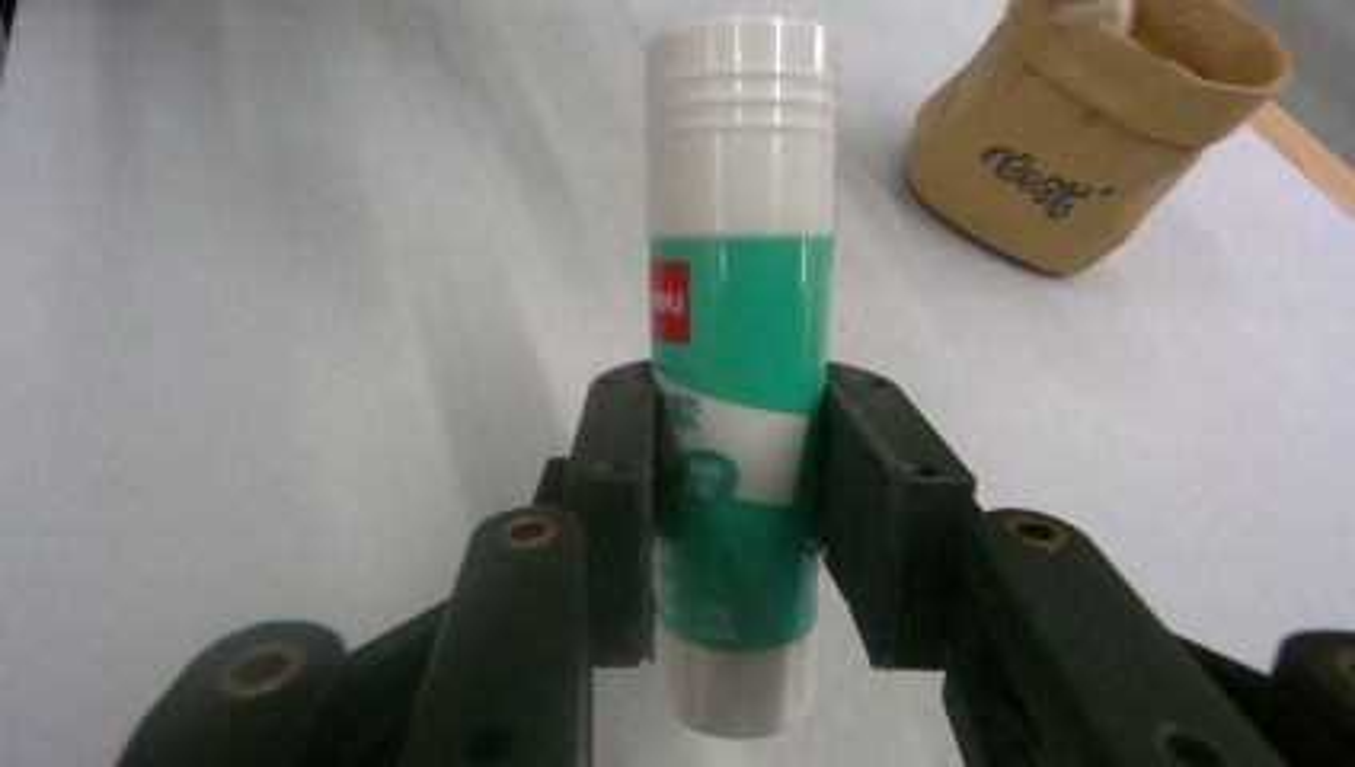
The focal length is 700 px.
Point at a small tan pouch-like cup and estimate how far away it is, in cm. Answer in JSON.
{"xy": [1068, 123], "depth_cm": 20.3}
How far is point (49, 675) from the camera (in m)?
0.126
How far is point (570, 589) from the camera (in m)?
0.062
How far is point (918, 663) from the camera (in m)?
0.078
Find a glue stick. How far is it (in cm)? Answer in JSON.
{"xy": [739, 71], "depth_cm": 8.3}
